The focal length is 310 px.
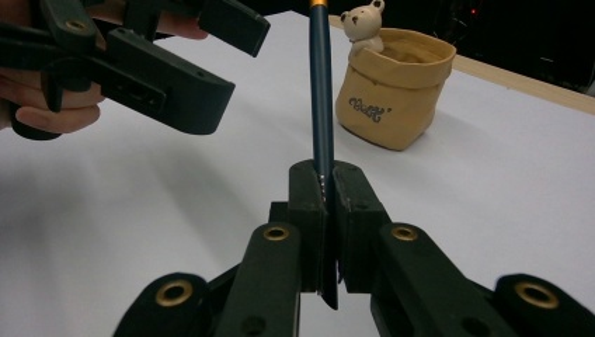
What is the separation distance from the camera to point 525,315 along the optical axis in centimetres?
5.2

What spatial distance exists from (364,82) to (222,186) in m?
0.135

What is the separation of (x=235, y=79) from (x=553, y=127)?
32.9 cm

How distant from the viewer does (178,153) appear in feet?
0.847

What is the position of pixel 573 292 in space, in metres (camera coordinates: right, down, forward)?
(0.150, 0.068, 0.164)

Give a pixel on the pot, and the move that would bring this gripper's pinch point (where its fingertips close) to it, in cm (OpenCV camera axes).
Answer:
(393,91), offset (6.2, -6.2, 11.2)

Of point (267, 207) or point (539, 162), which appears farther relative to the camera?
point (539, 162)

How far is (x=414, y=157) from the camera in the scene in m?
0.251

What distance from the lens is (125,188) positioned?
227mm

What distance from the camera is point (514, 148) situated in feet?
0.847

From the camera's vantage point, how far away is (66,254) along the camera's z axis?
18.5 cm

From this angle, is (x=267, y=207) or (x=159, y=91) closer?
(x=159, y=91)

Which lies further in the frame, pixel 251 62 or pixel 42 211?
pixel 251 62

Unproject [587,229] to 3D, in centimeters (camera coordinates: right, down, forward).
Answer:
(18.6, 4.0, 19.5)

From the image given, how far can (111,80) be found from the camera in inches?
3.77

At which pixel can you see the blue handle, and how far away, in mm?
[320,91], 96 mm

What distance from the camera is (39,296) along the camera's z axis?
0.545ft

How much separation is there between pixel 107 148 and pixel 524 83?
0.484m

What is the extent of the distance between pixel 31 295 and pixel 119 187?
84 mm
